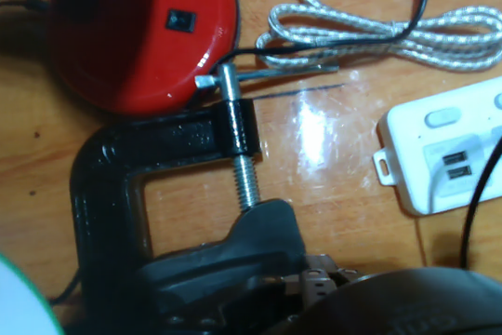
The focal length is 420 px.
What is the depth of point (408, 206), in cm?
26.8
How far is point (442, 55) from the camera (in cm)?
28.2
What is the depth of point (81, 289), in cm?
28.3
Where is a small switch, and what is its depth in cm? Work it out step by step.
Position in the image: (444, 116)
Edge pixels: (426, 122), (461, 112)
Size in pixels = sqrt((461 - 426)^2 + (122 - 112)^2) = 36 px
Physical size: about 2.1 cm
Depth = focal length * physical size / size in pixels = 420 * 2.1 / 36 = 24.5 cm
